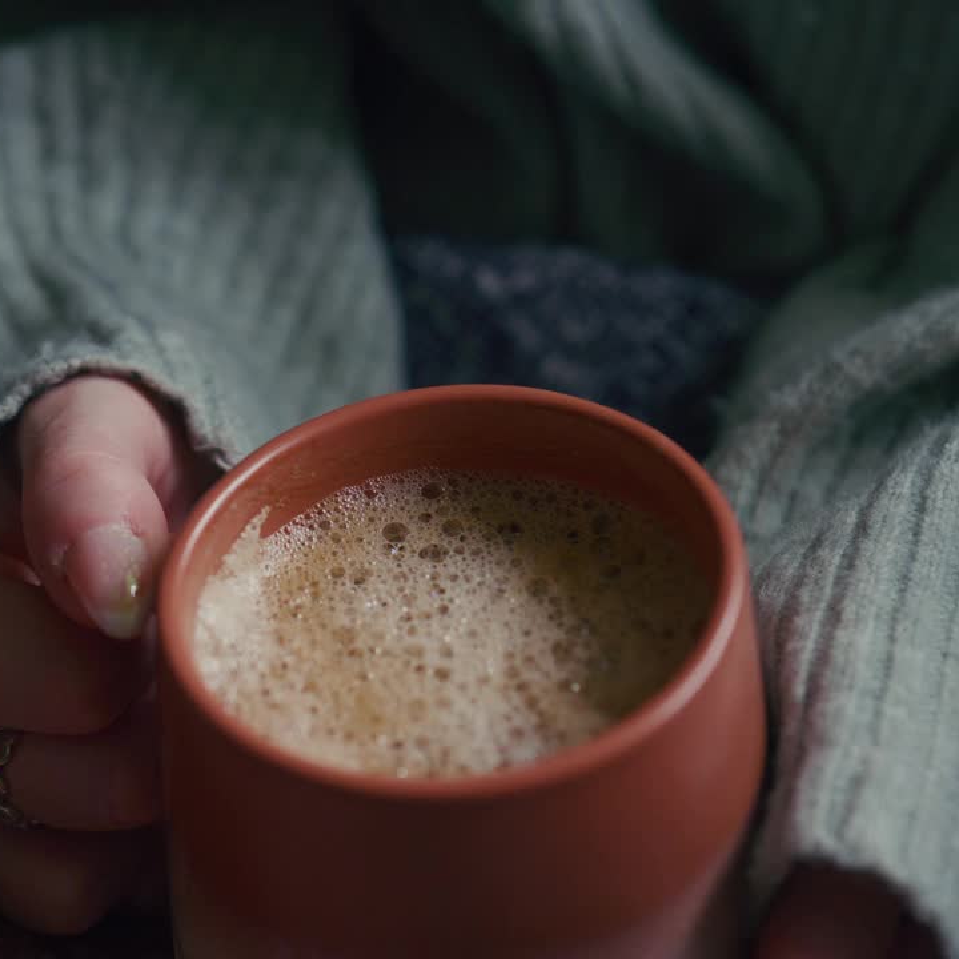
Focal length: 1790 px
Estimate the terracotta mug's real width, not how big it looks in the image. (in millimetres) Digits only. 82
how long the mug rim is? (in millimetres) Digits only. 80
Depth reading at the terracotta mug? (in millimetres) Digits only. 233
